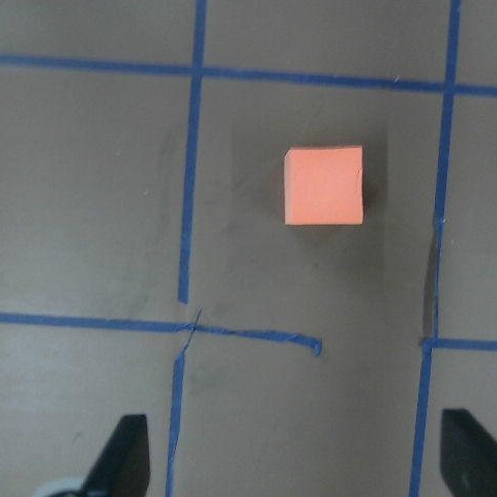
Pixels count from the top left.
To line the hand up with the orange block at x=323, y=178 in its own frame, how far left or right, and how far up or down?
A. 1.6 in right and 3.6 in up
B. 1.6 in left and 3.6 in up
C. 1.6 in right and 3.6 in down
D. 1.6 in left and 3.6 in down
A. 1.6 in right and 3.6 in up
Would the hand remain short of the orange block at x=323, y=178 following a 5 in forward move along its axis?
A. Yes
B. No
A. Yes
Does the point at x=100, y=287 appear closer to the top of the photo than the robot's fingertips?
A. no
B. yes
B. yes
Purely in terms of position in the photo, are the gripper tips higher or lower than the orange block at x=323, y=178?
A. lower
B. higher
A. lower
